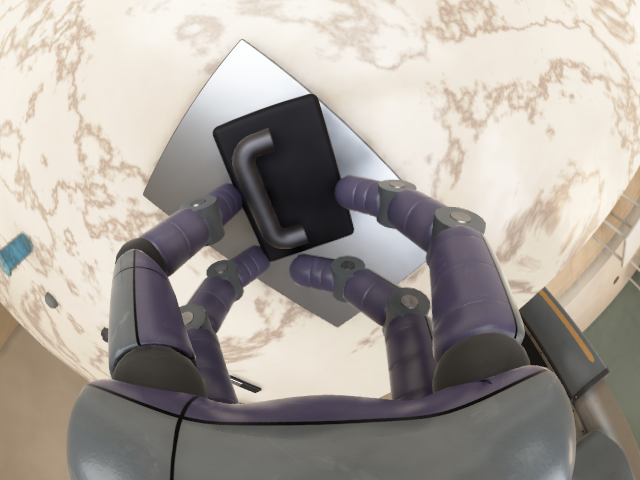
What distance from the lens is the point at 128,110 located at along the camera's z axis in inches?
5.61

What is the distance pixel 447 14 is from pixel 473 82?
0.056 meters

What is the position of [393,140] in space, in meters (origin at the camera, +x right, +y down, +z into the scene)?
(0.052, -0.071, 0.168)

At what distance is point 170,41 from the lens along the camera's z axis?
121mm

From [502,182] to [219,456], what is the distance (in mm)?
250

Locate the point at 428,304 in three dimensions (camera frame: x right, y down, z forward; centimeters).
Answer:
(5.0, 3.0, 10.8)

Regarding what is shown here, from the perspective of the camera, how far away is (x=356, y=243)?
0.196m

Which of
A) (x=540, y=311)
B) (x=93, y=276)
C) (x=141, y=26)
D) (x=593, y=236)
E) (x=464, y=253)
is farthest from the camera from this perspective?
(x=593, y=236)

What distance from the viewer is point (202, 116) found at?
0.143m

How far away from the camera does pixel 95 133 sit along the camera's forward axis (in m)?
0.147

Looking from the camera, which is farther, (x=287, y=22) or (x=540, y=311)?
(x=540, y=311)

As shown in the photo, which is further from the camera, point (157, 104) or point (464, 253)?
point (157, 104)

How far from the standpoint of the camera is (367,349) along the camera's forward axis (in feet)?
0.949

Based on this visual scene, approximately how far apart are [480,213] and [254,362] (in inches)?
12.28

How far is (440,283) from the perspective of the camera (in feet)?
0.212

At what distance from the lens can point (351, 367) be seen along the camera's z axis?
31.0 centimetres

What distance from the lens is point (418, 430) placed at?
0.025m

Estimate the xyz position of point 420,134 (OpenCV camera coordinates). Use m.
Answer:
(0.073, -0.077, 0.165)

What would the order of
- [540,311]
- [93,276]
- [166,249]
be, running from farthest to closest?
[540,311], [93,276], [166,249]

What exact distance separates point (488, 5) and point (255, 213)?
23.6 cm

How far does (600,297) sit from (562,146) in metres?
3.384

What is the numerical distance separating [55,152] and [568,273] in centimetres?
284.1

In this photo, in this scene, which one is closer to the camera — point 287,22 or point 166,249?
point 166,249
